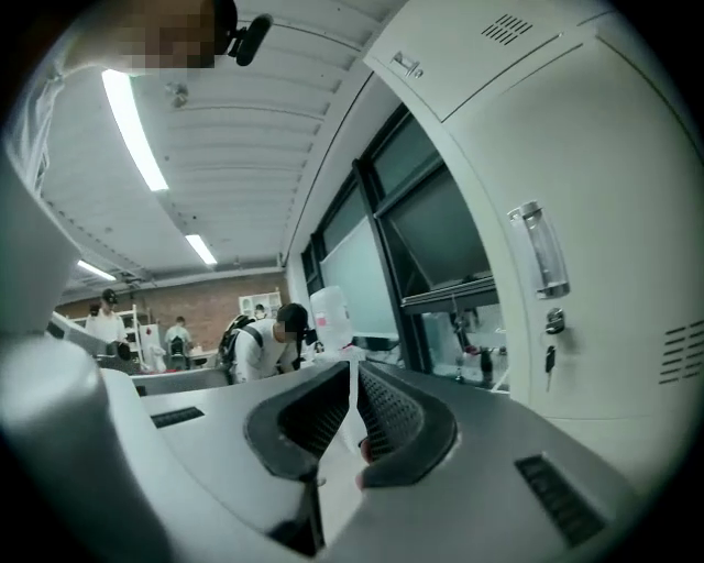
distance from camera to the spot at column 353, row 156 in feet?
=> 4.8 ft
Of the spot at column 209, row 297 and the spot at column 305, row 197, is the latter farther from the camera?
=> No
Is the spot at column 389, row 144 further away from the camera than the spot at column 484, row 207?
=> Yes
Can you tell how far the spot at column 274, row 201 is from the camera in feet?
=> 7.3 ft
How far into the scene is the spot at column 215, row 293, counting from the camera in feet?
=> 11.1 ft
